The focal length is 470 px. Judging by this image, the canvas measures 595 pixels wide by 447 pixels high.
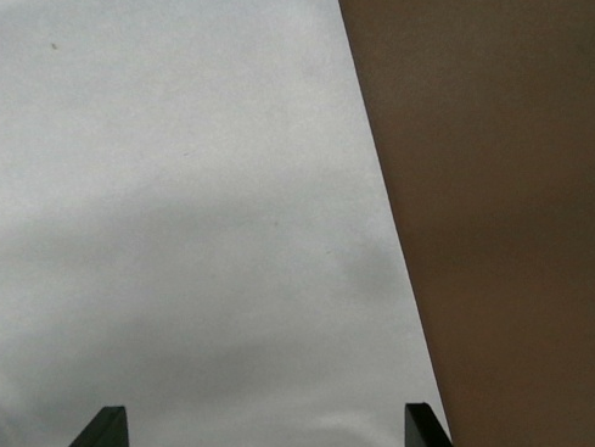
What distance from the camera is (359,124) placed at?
0.828ft

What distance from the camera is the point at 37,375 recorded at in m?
0.279

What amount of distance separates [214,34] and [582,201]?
0.219 m

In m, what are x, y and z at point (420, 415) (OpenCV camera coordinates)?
(0.036, 0.056, 0.134)

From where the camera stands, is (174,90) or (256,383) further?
(256,383)

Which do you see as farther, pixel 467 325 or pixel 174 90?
pixel 467 325

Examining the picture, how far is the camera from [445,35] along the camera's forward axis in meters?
0.246

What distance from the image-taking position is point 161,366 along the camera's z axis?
27.7 centimetres

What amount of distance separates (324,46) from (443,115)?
0.239 feet

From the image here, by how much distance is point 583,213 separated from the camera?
26.1 centimetres

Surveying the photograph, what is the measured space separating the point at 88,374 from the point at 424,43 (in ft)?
0.878

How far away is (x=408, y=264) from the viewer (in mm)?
267

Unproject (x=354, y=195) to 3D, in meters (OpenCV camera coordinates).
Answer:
(0.031, -0.015, 0.259)

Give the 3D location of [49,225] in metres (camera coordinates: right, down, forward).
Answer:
(-0.139, 0.001, 0.263)

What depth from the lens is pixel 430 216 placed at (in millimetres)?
262

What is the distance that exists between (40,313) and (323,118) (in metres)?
0.197

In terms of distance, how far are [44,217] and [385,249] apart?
19.1 centimetres

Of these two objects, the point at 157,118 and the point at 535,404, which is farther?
the point at 535,404

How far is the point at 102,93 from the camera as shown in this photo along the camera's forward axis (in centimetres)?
25.0

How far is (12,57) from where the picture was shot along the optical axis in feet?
0.812

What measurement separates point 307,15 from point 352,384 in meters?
0.207
